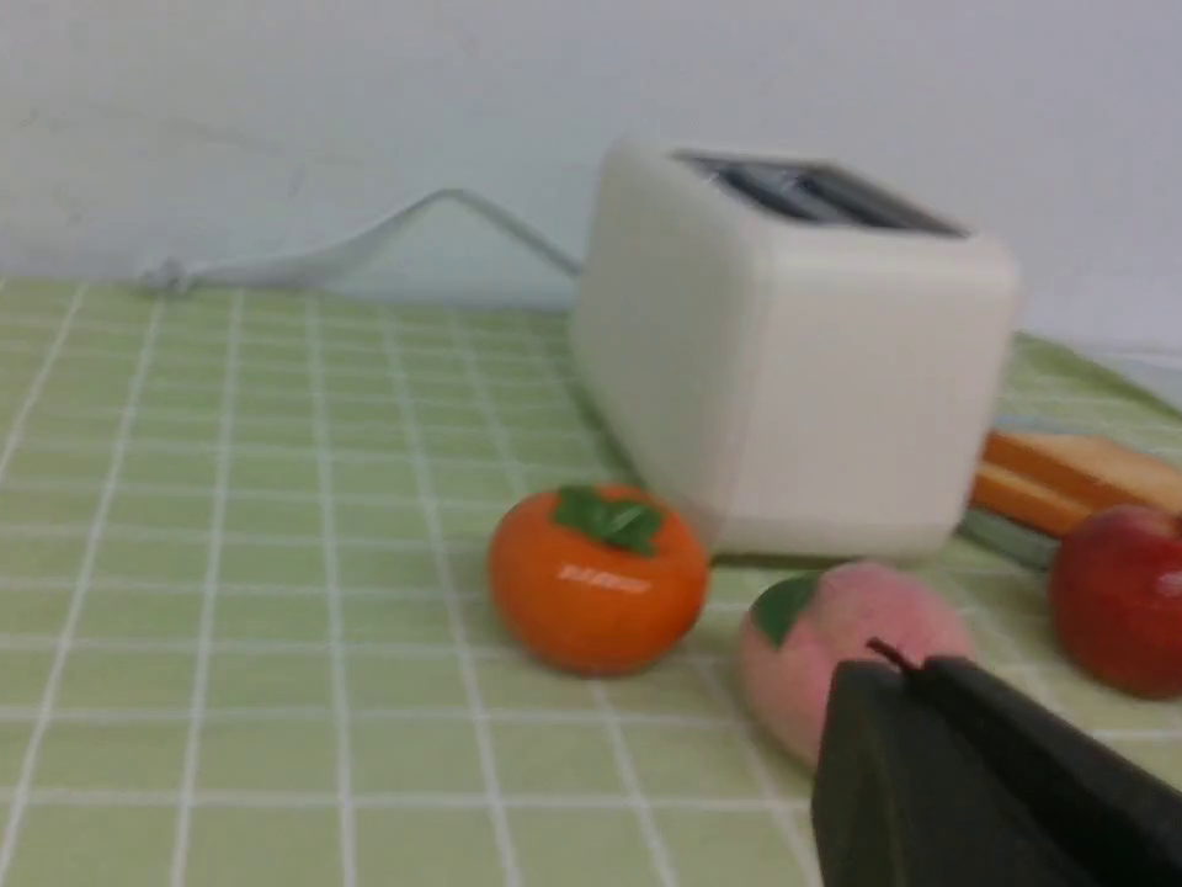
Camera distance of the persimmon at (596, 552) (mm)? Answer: Estimated at 396 millimetres.
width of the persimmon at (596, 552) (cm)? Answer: Close to 7.9 centimetres.
